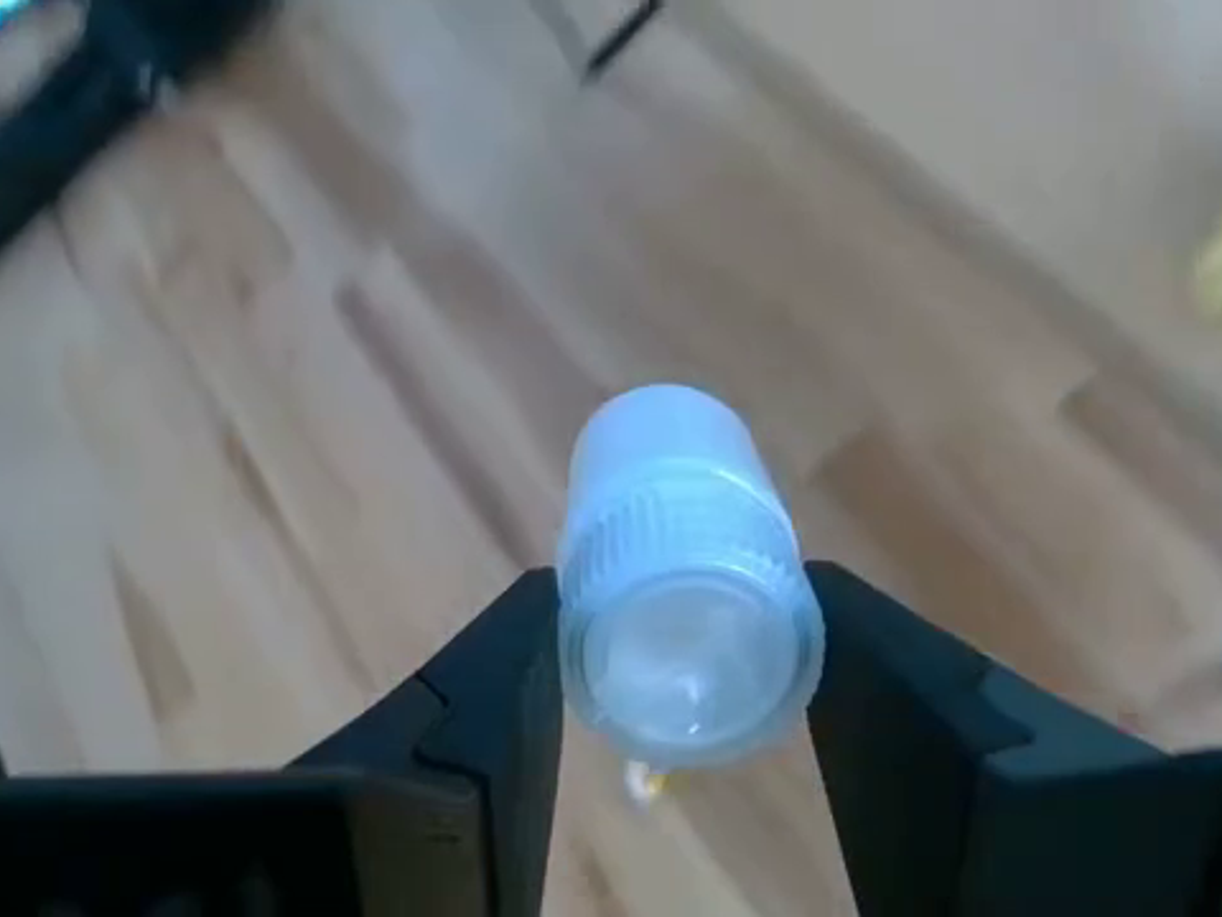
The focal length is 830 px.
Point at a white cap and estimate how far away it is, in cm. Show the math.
Position in the image: (693, 635)
Endpoints: (561, 580), (803, 572)
Apparent size = sqrt((803 - 561)**2 + (580 - 572)**2) = 242 px
True size ~ 2.7 cm
Distance = focal length * true size / apparent size = 830 * 2.7 / 242 = 9.3 cm
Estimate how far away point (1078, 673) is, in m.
0.32
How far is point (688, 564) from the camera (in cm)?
8.6
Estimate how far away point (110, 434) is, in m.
0.49
